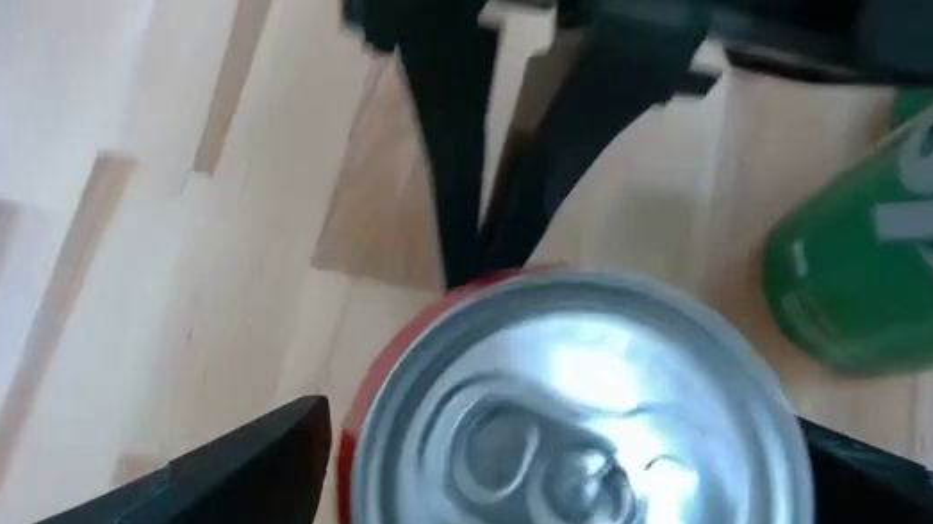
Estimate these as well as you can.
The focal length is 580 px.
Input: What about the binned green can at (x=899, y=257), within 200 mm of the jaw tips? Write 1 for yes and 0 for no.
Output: 1
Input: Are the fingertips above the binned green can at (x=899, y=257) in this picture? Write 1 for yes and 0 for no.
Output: 0
